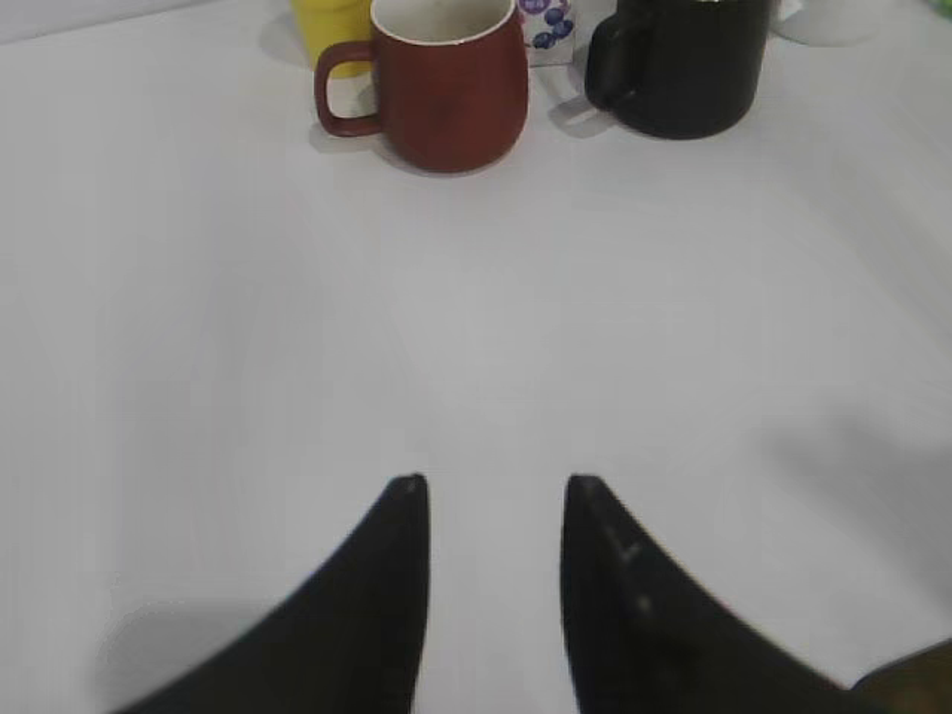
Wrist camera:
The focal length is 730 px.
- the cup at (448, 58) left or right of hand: left
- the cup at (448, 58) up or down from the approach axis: up
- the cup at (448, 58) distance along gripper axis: 287 mm
